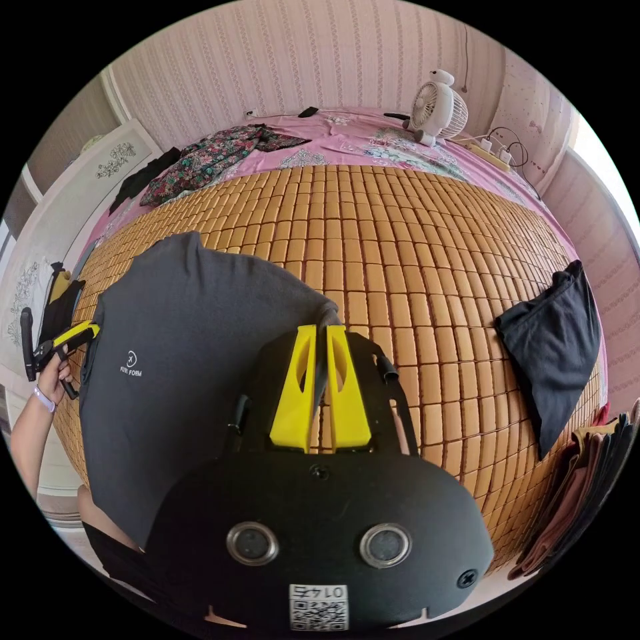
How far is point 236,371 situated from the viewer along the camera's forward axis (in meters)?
0.177

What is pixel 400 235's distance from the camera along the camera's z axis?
0.728 ft

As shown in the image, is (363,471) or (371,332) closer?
(363,471)

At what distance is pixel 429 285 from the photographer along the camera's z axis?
19.4cm

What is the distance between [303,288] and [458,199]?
0.350 meters

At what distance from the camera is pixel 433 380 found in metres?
0.158

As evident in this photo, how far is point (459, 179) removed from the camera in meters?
0.285

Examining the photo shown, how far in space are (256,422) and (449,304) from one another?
0.710 feet

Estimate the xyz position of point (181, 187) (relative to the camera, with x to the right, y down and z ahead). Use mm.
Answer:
(-381, -372, 341)

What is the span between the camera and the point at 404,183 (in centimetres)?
27.1

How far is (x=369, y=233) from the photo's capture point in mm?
227

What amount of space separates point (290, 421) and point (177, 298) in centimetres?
25.0

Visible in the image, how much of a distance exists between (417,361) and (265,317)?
0.523 feet

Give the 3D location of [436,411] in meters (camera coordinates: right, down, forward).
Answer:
(0.109, 0.081, 0.148)

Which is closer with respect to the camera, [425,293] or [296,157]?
[425,293]

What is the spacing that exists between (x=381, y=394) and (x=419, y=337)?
12.8 cm

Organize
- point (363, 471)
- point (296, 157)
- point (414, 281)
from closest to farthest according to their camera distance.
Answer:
point (363, 471), point (414, 281), point (296, 157)

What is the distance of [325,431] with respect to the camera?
15.3 cm

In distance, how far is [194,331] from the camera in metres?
0.196

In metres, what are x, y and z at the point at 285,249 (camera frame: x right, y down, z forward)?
(-0.045, -0.097, 0.227)

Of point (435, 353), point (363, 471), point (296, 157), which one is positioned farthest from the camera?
point (296, 157)

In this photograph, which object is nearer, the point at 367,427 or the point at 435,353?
the point at 367,427

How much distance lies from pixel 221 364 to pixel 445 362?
9.05 inches
